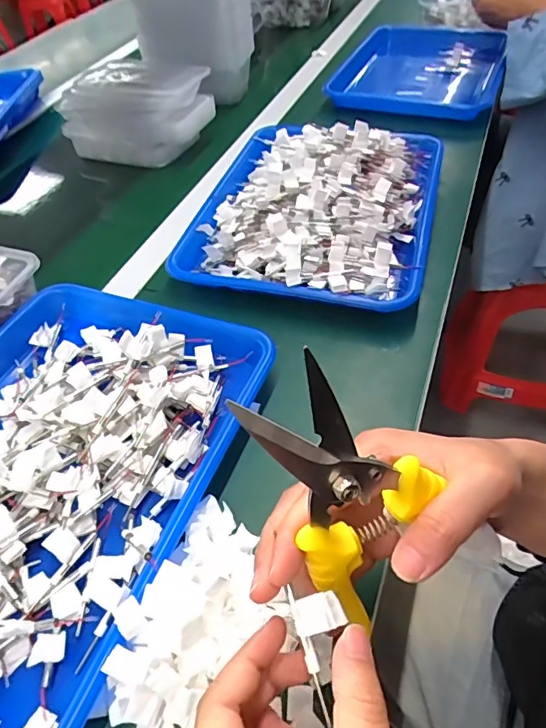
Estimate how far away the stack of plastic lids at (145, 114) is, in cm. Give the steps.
Edges: (56, 109), (215, 109)
True size ≈ 22.8 cm
Size in pixels = 215 − 56 = 159 px
Focal length ≈ 490 px
Depth = focal length × true size ÷ size in pixels = 490 × 22.8 ÷ 159 = 70.3 cm
